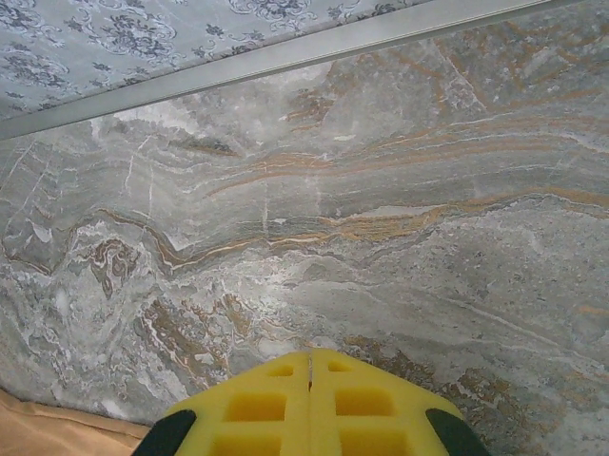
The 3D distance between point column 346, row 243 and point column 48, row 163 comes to 30.5 centimetres.
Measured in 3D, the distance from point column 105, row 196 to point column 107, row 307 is 9.5 centimetres.
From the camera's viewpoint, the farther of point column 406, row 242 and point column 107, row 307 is point column 107, row 307.
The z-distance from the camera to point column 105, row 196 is 32.0 centimetres.
